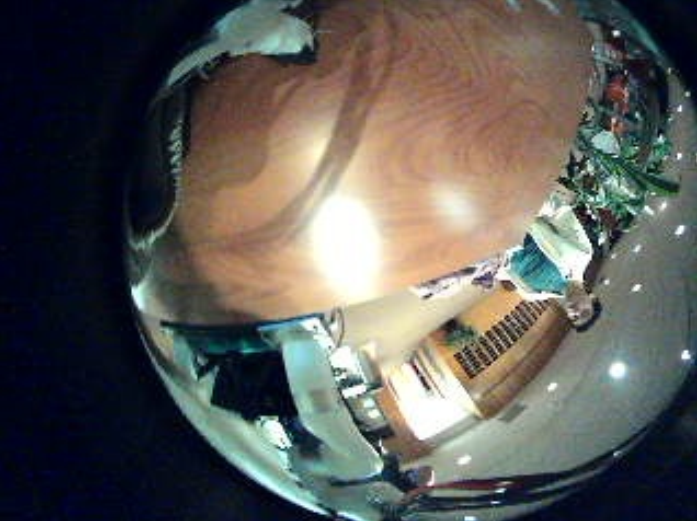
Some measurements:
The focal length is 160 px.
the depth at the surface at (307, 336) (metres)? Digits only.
0.351
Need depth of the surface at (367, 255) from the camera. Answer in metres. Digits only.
0.156
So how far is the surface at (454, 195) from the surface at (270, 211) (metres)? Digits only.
0.152
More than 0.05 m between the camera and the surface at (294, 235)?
Yes.
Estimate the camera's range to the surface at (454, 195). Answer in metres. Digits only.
0.121
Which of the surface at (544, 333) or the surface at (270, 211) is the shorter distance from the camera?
surface at (270, 211)
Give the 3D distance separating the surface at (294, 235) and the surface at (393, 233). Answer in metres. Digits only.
0.081
